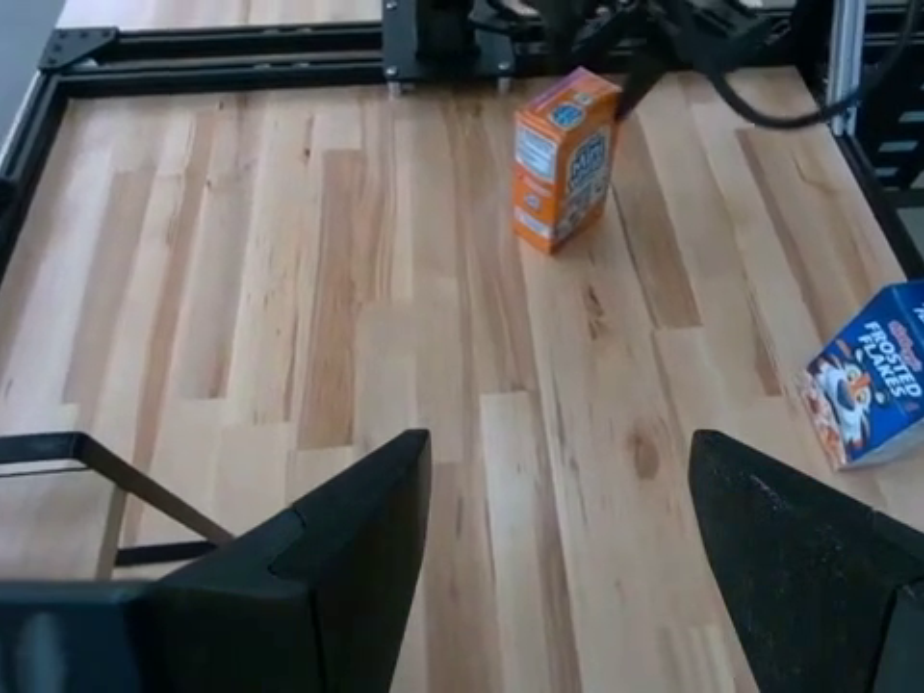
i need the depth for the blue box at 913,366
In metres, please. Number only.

0.345

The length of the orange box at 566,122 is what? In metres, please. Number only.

0.127

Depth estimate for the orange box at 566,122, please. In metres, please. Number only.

0.414

